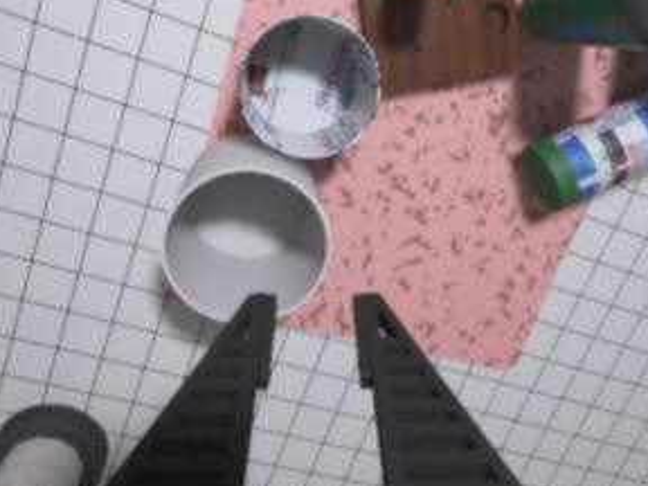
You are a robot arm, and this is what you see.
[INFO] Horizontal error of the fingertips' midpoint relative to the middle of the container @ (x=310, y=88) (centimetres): 3.3
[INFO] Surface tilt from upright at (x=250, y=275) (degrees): 0
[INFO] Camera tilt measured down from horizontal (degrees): 67
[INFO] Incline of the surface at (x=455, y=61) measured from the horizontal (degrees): 0
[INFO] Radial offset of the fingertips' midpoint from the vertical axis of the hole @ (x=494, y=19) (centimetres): 17.0
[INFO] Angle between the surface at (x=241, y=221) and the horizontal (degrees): 0
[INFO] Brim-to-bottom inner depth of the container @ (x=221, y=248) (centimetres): 9.8
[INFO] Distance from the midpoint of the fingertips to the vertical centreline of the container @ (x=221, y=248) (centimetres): 6.6
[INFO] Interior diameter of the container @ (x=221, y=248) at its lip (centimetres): 9.5
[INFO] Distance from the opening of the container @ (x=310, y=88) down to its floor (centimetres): 6.7
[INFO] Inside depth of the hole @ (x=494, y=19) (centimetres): 0.8
